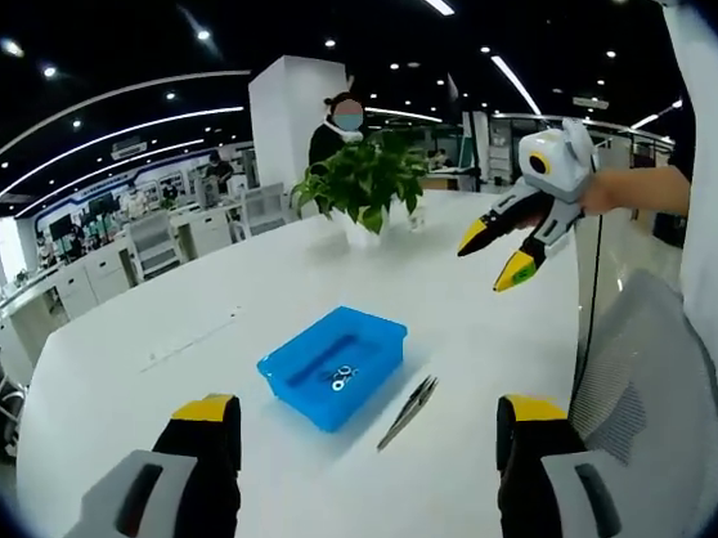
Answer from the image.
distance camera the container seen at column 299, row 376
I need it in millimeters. ~347 millimetres
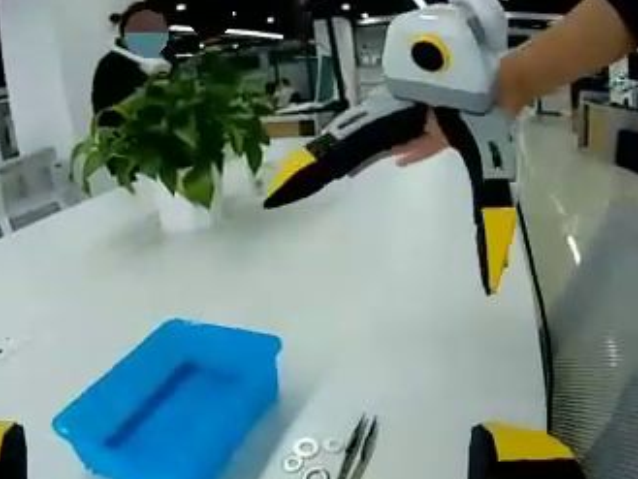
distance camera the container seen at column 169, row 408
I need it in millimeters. ~322 millimetres
